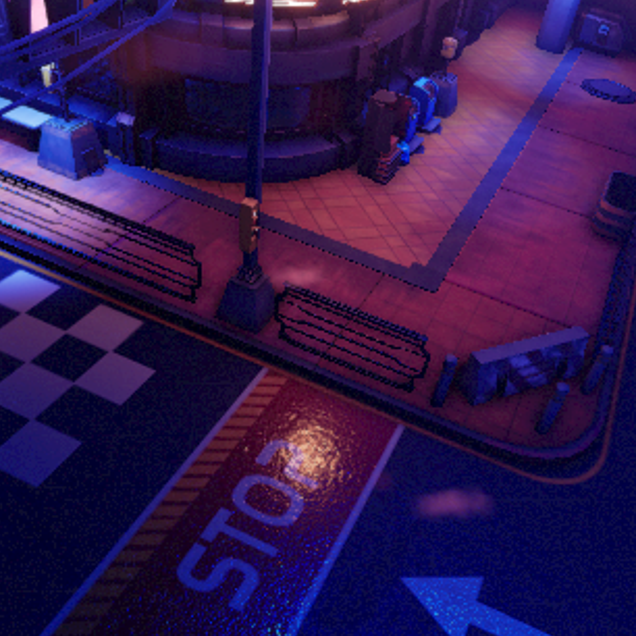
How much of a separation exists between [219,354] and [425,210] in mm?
6983

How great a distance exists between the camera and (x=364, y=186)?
55.4ft

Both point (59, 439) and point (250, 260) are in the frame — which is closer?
point (59, 439)

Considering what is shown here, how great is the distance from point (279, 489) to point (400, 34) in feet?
45.1

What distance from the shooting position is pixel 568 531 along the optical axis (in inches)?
383

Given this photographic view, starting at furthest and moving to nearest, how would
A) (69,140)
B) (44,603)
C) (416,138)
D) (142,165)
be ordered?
(416,138) → (142,165) → (69,140) → (44,603)

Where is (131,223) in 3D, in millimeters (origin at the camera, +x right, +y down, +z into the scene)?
(-3228, -1601, 12177)

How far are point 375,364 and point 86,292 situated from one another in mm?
5570

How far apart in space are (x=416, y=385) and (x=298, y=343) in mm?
2242

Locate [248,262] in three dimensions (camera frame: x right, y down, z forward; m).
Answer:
(-1.16, -0.90, 11.75)

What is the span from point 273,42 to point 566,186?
29.2 feet

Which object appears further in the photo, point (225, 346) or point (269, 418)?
point (225, 346)

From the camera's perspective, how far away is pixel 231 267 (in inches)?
537

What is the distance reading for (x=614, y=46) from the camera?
91.3ft

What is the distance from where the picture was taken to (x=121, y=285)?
1279 centimetres

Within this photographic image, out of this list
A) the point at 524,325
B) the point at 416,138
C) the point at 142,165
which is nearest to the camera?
the point at 524,325

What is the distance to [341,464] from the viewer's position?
1028 cm

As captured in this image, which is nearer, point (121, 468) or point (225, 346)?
point (121, 468)

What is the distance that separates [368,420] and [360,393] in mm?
529

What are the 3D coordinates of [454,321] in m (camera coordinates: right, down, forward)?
(2.74, 0.11, 13.11)

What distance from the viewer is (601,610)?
874 centimetres

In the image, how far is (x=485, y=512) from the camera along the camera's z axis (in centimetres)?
985

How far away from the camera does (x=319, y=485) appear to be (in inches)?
391
